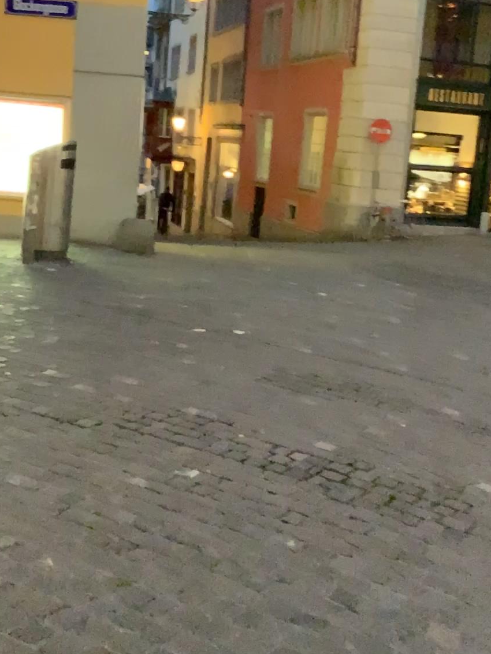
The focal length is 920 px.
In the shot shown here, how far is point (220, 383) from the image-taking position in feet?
16.4

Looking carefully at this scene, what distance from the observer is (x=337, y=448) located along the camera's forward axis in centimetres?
412

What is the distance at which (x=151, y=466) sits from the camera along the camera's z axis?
372cm

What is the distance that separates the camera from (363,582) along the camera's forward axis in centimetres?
289

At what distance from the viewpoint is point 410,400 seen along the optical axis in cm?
494

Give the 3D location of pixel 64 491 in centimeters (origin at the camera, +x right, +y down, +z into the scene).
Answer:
(-65, 59, 339)

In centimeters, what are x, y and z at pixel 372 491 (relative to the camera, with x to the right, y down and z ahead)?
(49, 64, 364)

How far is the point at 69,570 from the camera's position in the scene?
281cm

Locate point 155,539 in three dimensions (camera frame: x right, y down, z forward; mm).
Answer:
(-291, 685, 3055)

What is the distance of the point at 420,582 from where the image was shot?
9.61ft

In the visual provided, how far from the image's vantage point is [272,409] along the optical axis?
4.60 m

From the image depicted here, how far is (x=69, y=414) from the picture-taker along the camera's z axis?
4305mm
